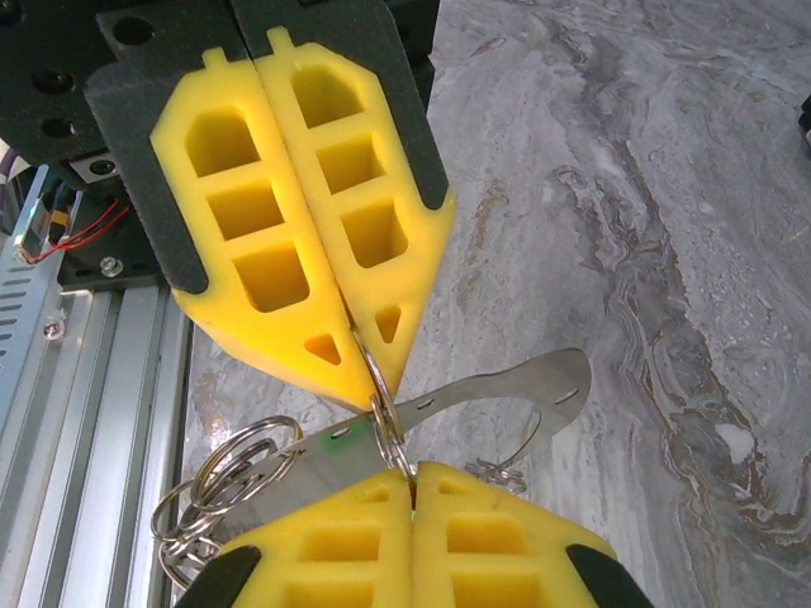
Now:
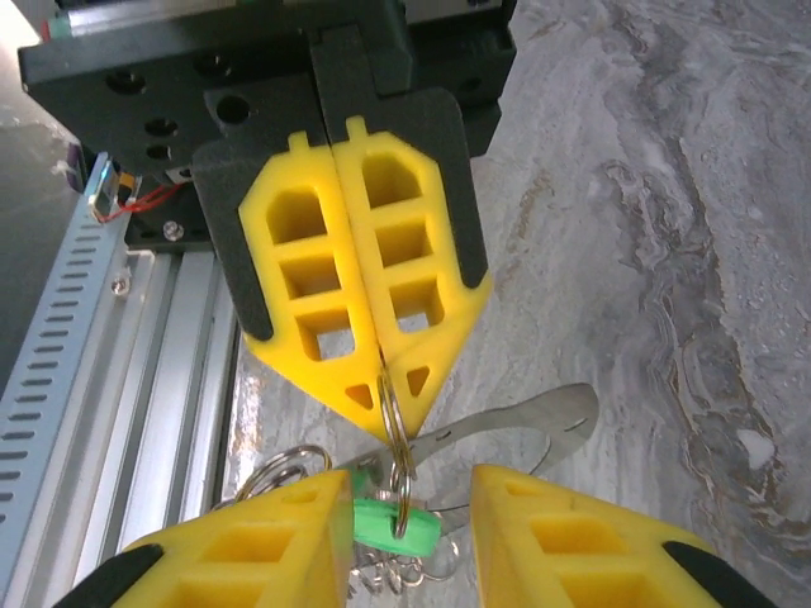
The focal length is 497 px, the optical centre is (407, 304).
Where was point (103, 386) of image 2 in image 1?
[35, 442]
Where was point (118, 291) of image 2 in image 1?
[51, 336]
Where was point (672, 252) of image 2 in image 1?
[631, 251]
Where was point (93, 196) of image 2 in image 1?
[20, 236]
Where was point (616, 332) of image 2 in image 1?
[584, 336]
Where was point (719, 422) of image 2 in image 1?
[696, 419]
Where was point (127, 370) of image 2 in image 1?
[63, 421]
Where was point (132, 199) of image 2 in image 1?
[65, 237]
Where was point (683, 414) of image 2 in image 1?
[660, 414]
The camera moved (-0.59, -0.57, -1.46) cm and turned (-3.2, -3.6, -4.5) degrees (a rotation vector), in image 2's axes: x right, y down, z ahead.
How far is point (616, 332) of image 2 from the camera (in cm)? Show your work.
Same point in image 1: (584, 336)
Lens distortion: small
Corrected for the turn = (584, 336) rotated by (3.2, 3.6, 4.5) degrees = (617, 324)
Shift in y = 324 - 332 = -8 px, too small to triangulate
Depth ≈ 30.7 cm
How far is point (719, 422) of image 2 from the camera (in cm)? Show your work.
Same point in image 1: (696, 419)
Lens distortion: small
Corrected for the turn = (696, 419) rotated by (3.2, 3.6, 4.5) degrees = (726, 418)
Shift in x = 726 - 719 = 7 px, too small to triangulate
Depth ≈ 27.7 cm
